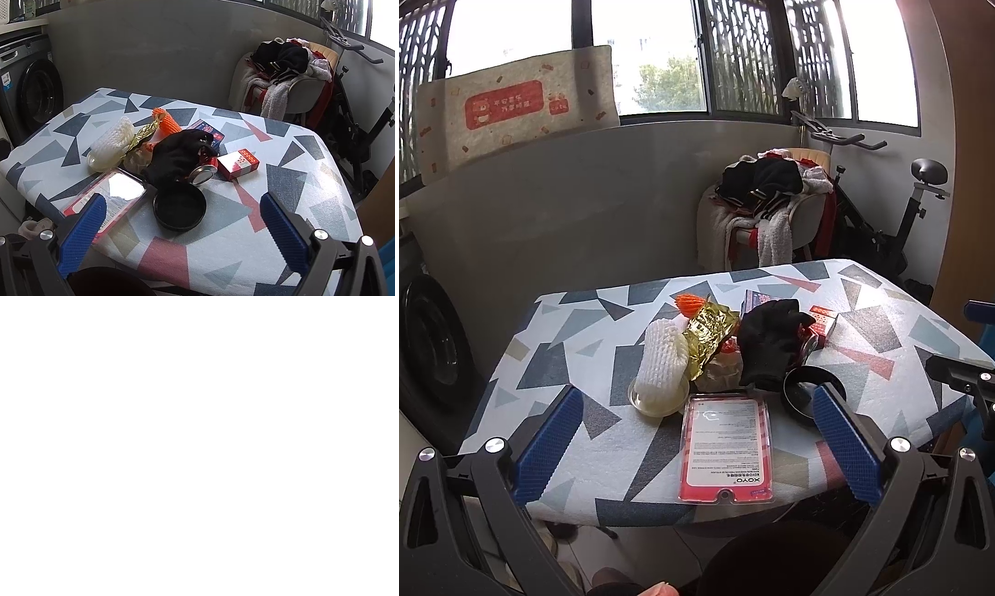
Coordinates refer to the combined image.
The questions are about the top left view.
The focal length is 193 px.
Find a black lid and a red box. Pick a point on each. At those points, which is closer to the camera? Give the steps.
Black lid: at (180, 208), depth ~ 34.0 cm
Red box: at (237, 164), depth ~ 42.0 cm
Comparison: 34.0 < 42.0
Closer to the camera: black lid
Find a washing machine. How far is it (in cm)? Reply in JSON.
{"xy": [28, 85], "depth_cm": 77.9}
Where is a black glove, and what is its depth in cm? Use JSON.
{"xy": [177, 157], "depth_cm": 36.9}
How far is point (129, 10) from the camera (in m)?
1.017
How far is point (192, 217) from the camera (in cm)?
32.4
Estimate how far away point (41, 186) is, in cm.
35.5
